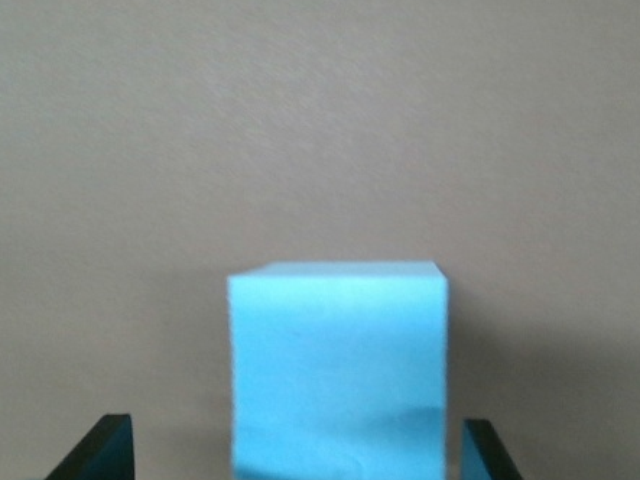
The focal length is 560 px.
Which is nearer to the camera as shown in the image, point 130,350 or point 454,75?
point 454,75

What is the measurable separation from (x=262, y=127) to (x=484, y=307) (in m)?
0.106

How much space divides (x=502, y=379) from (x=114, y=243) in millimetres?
156

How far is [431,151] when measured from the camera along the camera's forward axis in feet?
0.667

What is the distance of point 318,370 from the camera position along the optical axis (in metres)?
0.159

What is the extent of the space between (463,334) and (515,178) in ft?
0.196

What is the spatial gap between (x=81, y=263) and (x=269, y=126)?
3.62 inches

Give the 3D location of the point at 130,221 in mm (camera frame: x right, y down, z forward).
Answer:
(-74, -7, 220)

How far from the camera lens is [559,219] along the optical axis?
198 millimetres

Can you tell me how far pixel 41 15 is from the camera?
22.3 centimetres

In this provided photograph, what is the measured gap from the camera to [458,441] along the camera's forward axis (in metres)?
0.206

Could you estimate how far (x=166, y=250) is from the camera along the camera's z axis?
0.218 m

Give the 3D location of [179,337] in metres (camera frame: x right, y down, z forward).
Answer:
(-0.054, 0.038, 0.219)

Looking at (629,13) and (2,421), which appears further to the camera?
(2,421)

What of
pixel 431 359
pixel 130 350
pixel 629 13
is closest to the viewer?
pixel 431 359

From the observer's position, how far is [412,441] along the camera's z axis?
156mm

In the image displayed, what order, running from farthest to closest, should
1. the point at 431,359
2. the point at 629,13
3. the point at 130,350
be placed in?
the point at 130,350 > the point at 629,13 > the point at 431,359

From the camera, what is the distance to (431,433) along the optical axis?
155mm

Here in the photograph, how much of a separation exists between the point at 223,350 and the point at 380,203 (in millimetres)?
82

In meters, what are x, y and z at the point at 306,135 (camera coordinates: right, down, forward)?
(-0.005, -0.039, 0.209)

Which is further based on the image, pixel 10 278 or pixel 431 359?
pixel 10 278

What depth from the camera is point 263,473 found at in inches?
6.38

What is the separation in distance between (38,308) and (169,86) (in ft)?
0.338
